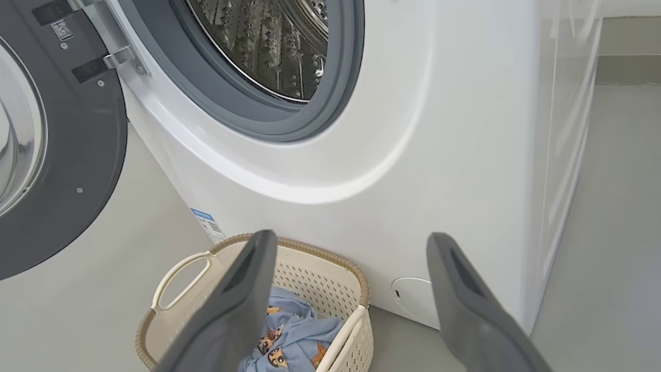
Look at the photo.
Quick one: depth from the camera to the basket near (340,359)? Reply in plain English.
Somewhere near 37.5 cm.
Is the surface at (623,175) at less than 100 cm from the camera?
Yes
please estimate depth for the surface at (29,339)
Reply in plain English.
It's roughly 70.0 cm from the lens.
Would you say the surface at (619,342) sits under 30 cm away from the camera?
No
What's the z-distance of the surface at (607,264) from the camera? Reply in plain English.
I'd say 50.6 cm.
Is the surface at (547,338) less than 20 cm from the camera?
No
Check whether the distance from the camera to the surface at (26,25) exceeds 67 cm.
No
